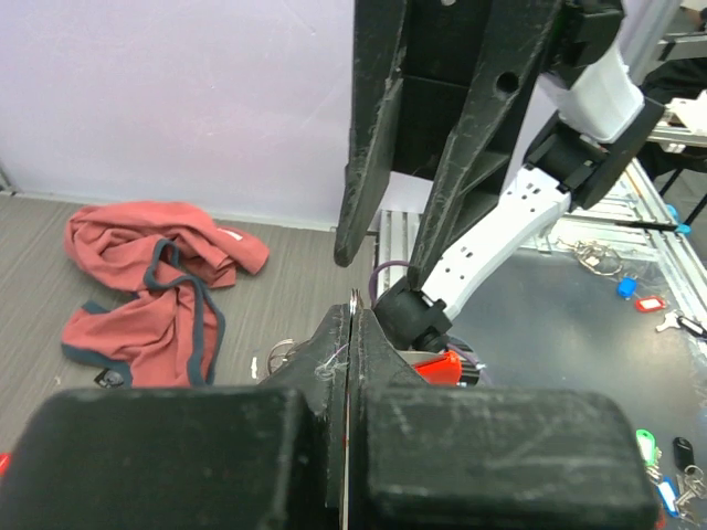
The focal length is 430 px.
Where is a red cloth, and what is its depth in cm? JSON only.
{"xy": [166, 334], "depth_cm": 57.7}
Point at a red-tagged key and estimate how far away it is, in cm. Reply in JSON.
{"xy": [649, 304], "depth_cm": 69.7}
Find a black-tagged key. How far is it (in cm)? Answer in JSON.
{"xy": [683, 453], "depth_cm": 53.4}
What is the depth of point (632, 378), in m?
0.609
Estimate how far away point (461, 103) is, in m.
0.186
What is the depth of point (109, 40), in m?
0.608
